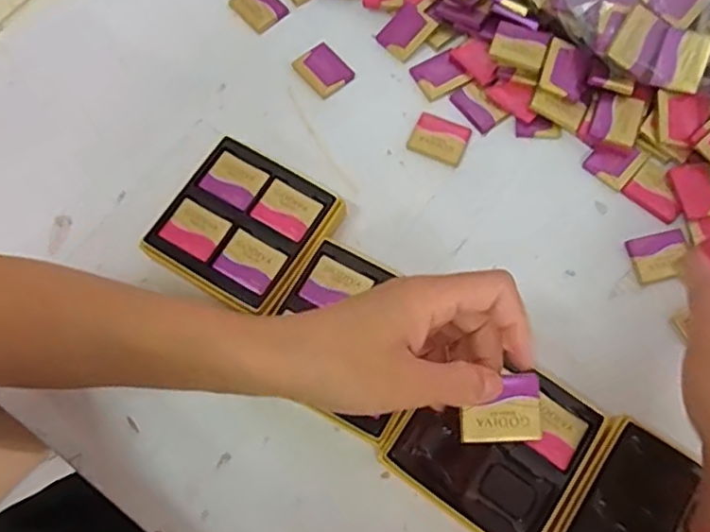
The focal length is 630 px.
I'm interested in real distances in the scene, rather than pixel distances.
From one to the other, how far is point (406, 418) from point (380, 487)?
50mm

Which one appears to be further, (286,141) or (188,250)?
(286,141)

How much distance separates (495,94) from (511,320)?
0.227m

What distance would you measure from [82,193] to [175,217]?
9.5cm

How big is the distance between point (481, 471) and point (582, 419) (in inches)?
2.59

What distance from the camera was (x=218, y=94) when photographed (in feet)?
1.577

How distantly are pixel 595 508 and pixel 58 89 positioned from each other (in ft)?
1.583

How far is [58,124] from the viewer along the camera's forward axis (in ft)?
1.612

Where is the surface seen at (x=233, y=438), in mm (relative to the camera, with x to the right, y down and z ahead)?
(-75, 107, 389)

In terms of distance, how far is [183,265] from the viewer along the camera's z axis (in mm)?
406

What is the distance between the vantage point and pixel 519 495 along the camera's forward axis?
1.149 feet

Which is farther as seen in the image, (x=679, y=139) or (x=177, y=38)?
(x=177, y=38)

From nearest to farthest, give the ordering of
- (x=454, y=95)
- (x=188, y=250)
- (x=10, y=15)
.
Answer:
(x=188, y=250)
(x=454, y=95)
(x=10, y=15)

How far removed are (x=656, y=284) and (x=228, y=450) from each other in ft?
0.975

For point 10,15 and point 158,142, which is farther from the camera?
point 10,15

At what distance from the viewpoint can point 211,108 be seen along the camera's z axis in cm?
47.6

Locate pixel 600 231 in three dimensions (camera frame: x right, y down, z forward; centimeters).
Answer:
(16.9, -2.3, 42.4)

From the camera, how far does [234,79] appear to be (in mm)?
486

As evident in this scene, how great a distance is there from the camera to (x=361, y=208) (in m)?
0.441

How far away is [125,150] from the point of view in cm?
47.3

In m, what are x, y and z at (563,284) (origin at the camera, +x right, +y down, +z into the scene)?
(0.140, 0.013, 0.413)

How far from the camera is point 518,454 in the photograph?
0.353m

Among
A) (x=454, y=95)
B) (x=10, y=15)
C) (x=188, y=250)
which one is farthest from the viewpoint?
(x=10, y=15)
